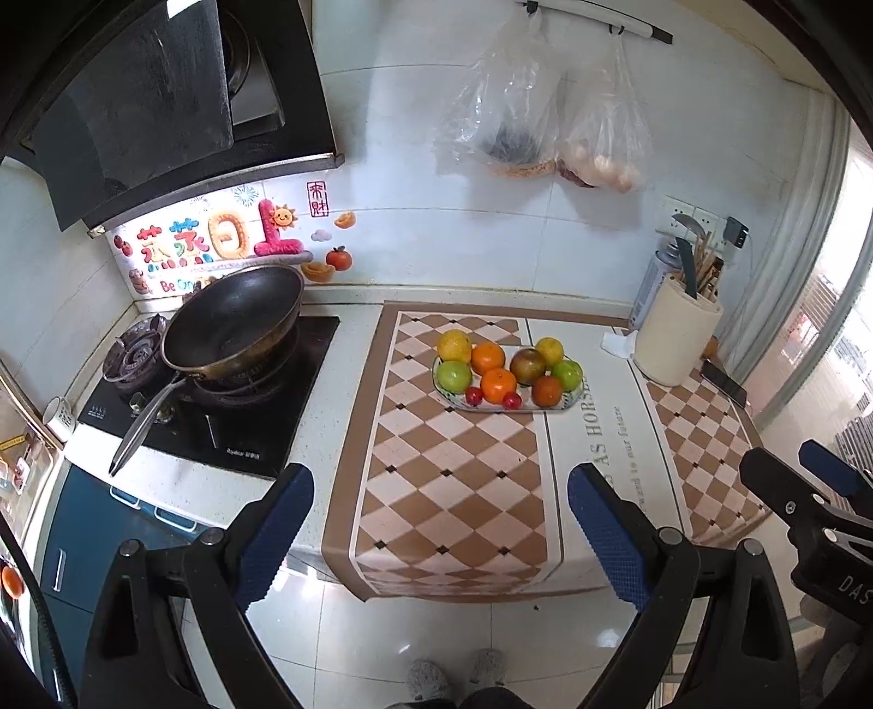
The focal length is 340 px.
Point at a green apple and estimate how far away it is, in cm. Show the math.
Position in the image: (453, 375)
Edges: (436, 377), (472, 377)
Size in the image = 472 - 436 = 36 px
True size ≈ 6.0 cm
Distance from the camera = focal length × true size / size in the image = 340 × 6.0 / 36 = 56.7 cm
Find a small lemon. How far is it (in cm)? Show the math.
Position in the image: (453, 348)
Edges: (437, 344), (471, 347)
Size in the image = √((471 - 437)² + (347 - 344)²) = 34 px
True size ≈ 6.0 cm
Distance from the camera = focal length × true size / size in the image = 340 × 6.0 / 34 = 60.0 cm
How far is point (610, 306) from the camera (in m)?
0.75
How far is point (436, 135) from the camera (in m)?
0.51
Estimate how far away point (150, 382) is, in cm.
58.1
